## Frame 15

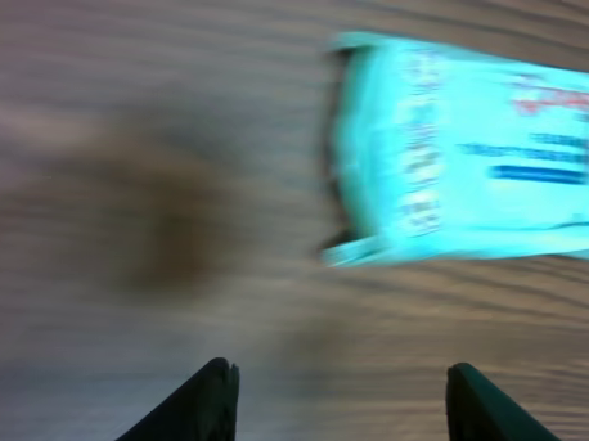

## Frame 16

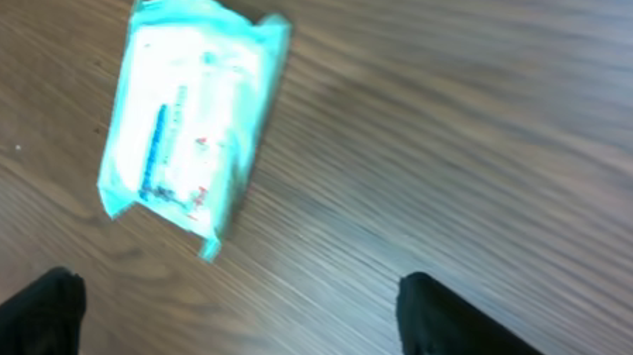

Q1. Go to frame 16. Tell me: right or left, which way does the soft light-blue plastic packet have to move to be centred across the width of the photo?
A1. right

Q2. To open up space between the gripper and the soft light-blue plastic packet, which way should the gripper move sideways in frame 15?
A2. left

